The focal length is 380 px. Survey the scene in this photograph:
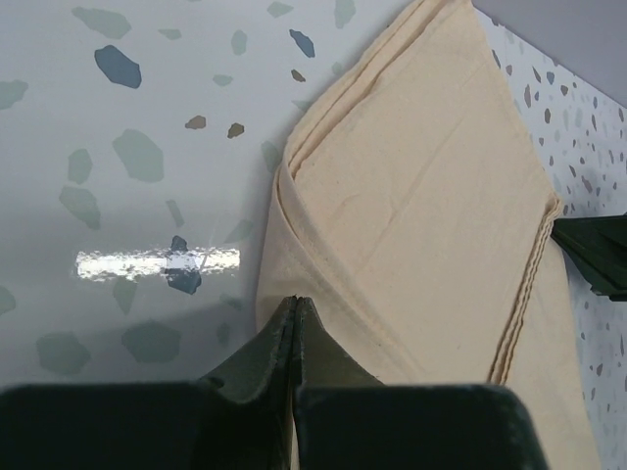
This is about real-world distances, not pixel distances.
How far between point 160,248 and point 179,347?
3.7 centimetres

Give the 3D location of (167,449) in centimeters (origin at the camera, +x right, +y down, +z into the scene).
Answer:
(-1.2, 1.7, 3.0)

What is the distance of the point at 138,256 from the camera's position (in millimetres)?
132

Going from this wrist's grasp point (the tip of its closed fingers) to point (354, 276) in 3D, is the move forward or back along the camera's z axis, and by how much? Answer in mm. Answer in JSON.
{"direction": "forward", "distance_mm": 38}

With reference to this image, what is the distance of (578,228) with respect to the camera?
32.3cm

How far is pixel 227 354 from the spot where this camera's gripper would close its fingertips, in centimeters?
3.5

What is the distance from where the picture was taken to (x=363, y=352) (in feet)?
0.617

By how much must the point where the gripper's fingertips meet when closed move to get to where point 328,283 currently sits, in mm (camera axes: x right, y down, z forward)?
(12, -4, 23)

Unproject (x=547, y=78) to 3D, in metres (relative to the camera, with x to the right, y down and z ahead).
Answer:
(0.213, -0.150, 0.354)

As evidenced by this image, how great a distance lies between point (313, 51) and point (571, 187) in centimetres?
31.9

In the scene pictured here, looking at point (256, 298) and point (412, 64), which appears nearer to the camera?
point (256, 298)

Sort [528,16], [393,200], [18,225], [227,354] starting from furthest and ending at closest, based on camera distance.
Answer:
[528,16] → [393,200] → [227,354] → [18,225]

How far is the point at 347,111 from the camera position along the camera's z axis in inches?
7.53

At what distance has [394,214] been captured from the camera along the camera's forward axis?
0.207m

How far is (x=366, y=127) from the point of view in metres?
0.197

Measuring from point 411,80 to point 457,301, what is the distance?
0.137 meters

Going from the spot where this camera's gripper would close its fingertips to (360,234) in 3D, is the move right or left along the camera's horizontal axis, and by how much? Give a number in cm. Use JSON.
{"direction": "right", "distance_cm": 2.8}

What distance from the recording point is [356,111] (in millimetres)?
194

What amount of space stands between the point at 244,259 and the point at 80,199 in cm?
6.1

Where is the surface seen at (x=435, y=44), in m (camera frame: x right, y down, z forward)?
(0.071, -0.119, 0.233)

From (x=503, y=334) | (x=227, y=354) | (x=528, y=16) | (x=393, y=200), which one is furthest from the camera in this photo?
(x=528, y=16)

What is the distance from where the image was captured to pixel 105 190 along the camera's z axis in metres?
0.127

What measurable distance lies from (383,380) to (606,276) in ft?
0.826

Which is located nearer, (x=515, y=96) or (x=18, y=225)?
(x=18, y=225)

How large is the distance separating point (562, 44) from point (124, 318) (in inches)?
16.25

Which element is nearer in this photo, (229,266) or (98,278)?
(98,278)

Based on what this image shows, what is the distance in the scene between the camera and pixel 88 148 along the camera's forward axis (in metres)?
0.124
